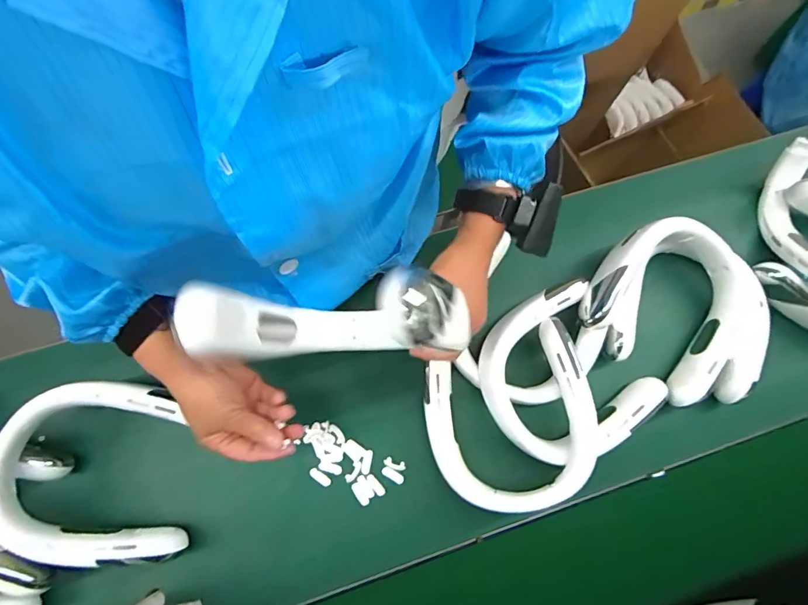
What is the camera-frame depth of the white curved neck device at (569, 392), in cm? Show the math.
Edge pixels: (448, 362), (502, 513)
True size across the view ≈ 18.5 cm
Size in the image = sqrt((502 - 448)^2 + (513 - 362)^2) = 160 px
Focal length ≈ 440 px
Distance = focal length * true size / size in the image = 440 * 18.5 / 160 = 50.9 cm
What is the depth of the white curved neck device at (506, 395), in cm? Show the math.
Edge pixels: (510, 310), (616, 446)
True size across the view ≈ 20.8 cm
Size in the image = sqrt((616 - 510)^2 + (446 - 310)^2) = 172 px
Distance = focal length * true size / size in the image = 440 * 20.8 / 172 = 53.2 cm
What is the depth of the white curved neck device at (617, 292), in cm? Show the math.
Edge pixels: (605, 257), (759, 380)
True size across the view ≈ 25.5 cm
Size in the image = sqrt((759 - 605)^2 + (380 - 257)^2) = 197 px
Distance = focal length * true size / size in the image = 440 * 25.5 / 197 = 57.0 cm
